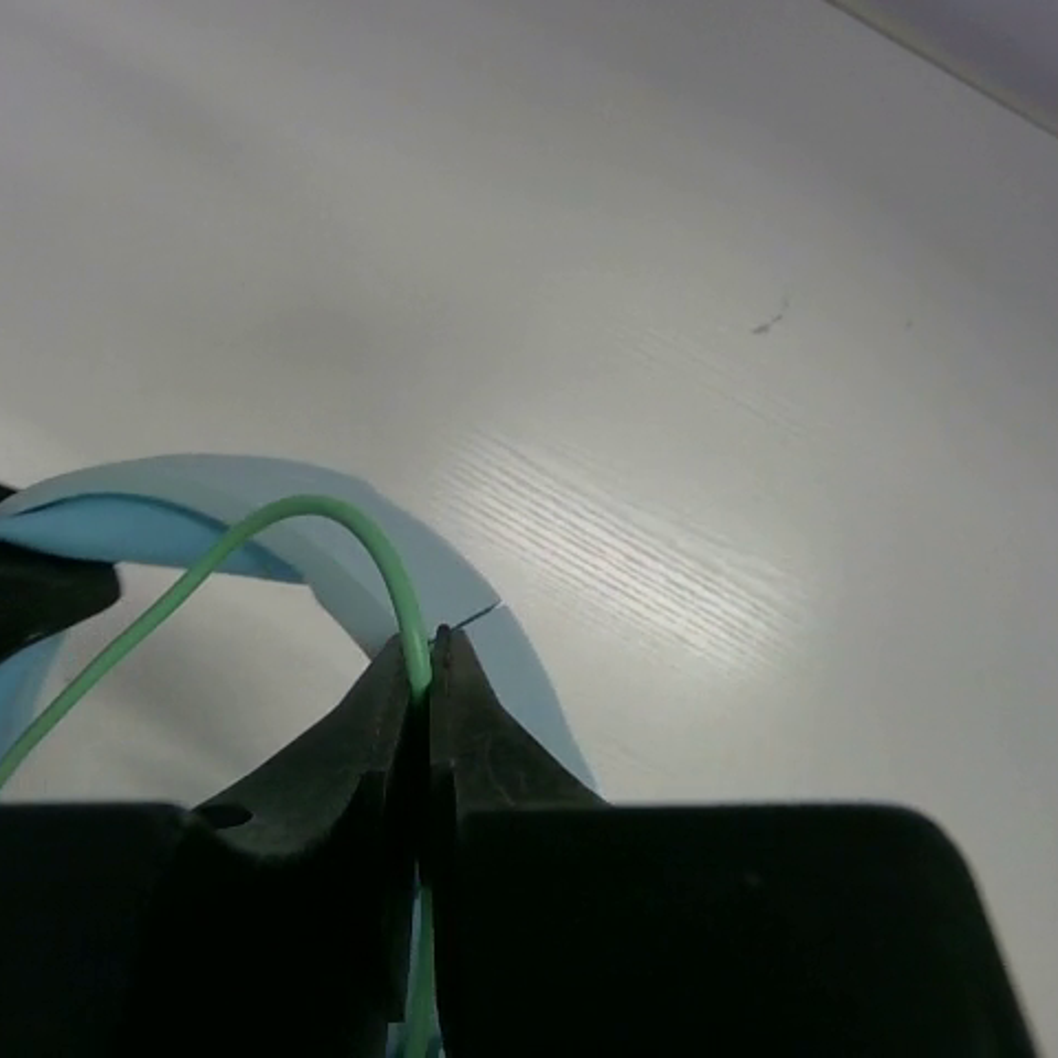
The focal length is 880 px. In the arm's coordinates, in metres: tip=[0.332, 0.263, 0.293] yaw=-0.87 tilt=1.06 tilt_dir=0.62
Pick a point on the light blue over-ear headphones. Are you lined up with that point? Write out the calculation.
Light blue over-ear headphones: at (155, 512)
Going straight down, the gripper lands at: (380, 681)
Error right in the picture ≈ -0.057 m
Error up in the picture ≈ 0.034 m
Picture right, in the arm's axes = (cos(yaw), sin(yaw)) = (cos(-0.87), sin(-0.87)) = (0.645, -0.764)
Picture up, in the arm's axes = (-sin(yaw), cos(yaw)) = (0.764, 0.645)
Move = error right × picture right + error up × picture up = -0.057 × (0.645, -0.764) + 0.034 × (0.764, 0.645) = (-0.011, 0.065) m
New position = tip + move = (0.332, 0.263) + (-0.011, 0.065) = (0.321, 0.328) m
Distance to move = √((-0.011)² + 0.065²) = 0.066 m
Lined up (within 0.02 m)? 0.066 ≥ 0.02, so no
